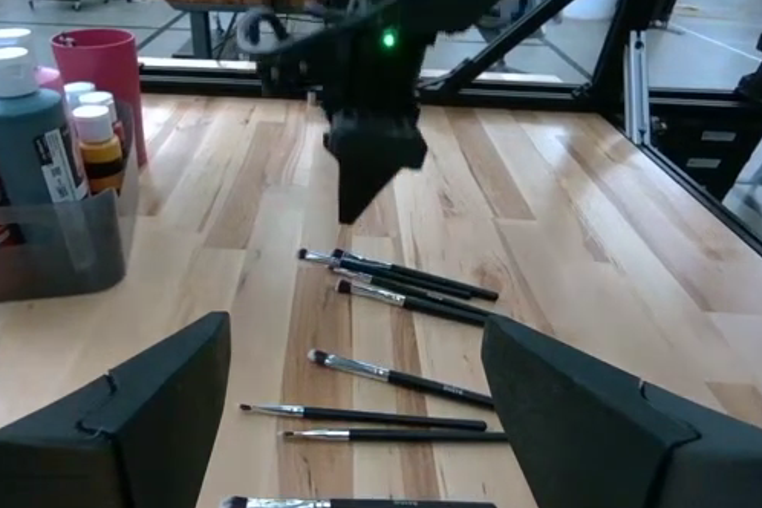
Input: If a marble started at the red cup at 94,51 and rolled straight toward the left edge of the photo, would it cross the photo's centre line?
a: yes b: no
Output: b
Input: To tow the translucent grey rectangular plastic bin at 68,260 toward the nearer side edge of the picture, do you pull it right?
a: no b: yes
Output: a
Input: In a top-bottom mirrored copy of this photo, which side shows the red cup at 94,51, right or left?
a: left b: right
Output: a
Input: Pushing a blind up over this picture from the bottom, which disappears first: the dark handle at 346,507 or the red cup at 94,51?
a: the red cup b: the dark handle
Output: b
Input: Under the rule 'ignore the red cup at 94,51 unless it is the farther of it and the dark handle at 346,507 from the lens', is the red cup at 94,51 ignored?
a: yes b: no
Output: b
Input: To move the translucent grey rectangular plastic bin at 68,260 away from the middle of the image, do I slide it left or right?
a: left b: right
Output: a
